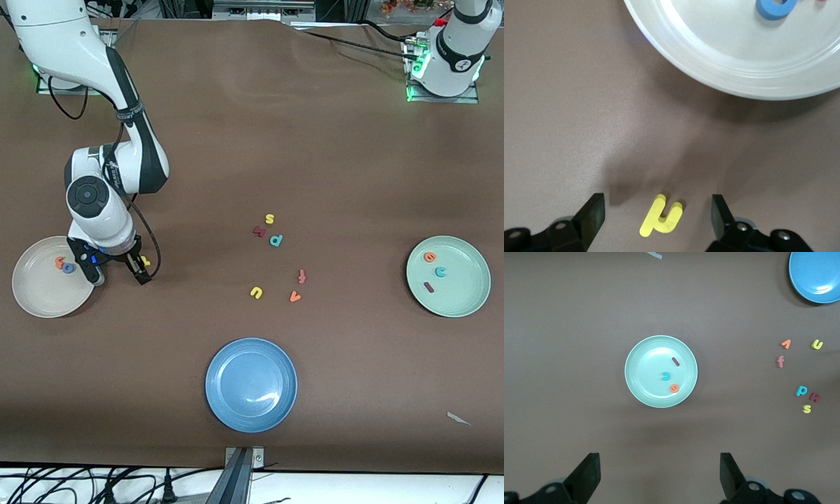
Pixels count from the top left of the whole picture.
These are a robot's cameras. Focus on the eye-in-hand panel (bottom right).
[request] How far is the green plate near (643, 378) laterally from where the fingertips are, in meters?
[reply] left by 0.075 m
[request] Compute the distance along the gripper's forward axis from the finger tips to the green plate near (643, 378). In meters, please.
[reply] 0.410 m
